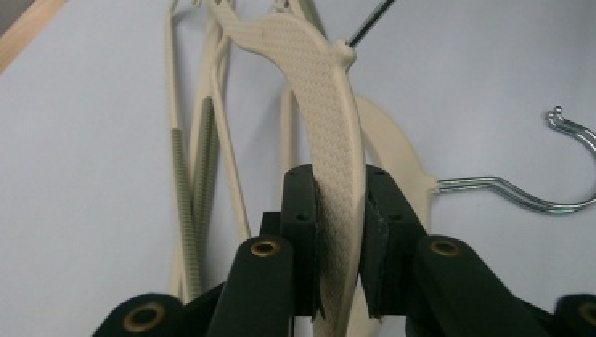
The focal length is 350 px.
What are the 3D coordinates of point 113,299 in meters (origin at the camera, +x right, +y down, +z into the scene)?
(-0.099, 0.070, 0.185)

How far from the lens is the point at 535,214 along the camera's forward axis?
153mm

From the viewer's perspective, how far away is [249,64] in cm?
23.6

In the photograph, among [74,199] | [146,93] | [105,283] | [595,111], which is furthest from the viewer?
[146,93]

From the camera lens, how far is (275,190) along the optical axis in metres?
0.190

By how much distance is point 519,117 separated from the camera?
6.82 inches

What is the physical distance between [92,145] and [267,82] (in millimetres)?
130

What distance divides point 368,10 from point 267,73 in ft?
0.258

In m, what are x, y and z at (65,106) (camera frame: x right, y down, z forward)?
(-0.178, -0.047, 0.265)

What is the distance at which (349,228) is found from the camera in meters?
0.084

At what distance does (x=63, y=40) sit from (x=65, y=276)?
0.216m

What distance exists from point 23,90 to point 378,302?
0.338 meters

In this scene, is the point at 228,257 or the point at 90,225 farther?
the point at 90,225

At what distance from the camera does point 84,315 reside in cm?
18.5

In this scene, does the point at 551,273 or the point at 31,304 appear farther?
the point at 31,304

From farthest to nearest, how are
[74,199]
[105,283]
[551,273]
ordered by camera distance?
[74,199], [105,283], [551,273]

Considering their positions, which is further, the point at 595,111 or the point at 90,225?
the point at 90,225

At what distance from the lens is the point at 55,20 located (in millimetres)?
323

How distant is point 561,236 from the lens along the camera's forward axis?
14.6 centimetres

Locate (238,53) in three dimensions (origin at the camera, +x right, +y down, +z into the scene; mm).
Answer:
(-41, -80, 244)

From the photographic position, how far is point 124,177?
220 millimetres

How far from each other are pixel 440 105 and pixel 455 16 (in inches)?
2.55

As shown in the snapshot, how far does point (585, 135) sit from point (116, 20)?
339 millimetres
